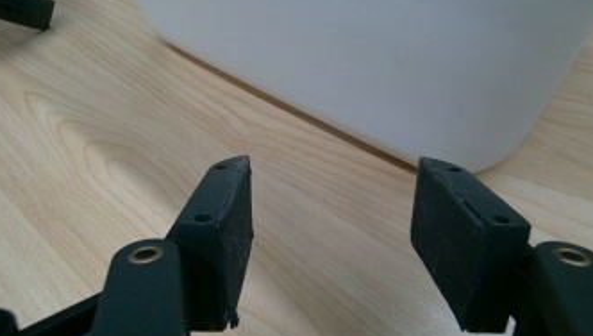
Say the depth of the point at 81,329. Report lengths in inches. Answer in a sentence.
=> The point at 81,329 has a depth from the camera of 2.6 inches.
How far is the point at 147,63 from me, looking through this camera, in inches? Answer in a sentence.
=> The estimated depth of the point at 147,63 from the camera is 10.2 inches.
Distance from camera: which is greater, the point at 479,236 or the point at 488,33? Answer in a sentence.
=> For the point at 479,236 versus the point at 488,33, the deeper object is the point at 488,33.
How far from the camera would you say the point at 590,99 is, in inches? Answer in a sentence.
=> Judging by eye, the point at 590,99 is 7.9 inches from the camera.
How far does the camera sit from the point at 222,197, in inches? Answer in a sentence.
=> The point at 222,197 appears at a camera distance of 3.3 inches.
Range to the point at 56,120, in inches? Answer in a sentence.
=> From the viewpoint of this photo, the point at 56,120 is 9.2 inches away.
